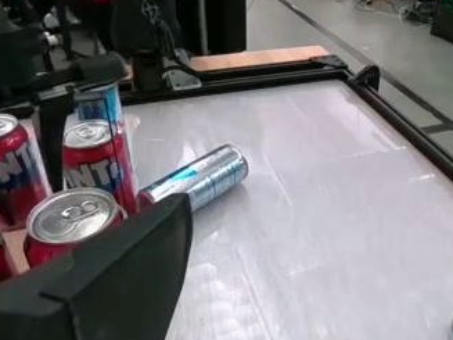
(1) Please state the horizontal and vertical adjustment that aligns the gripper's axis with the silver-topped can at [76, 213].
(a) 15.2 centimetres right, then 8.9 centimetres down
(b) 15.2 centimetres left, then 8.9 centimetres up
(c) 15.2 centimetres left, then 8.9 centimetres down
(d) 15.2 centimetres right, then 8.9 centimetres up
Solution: (c) 15.2 centimetres left, then 8.9 centimetres down
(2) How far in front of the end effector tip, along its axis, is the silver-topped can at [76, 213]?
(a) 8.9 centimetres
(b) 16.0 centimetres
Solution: (b) 16.0 centimetres
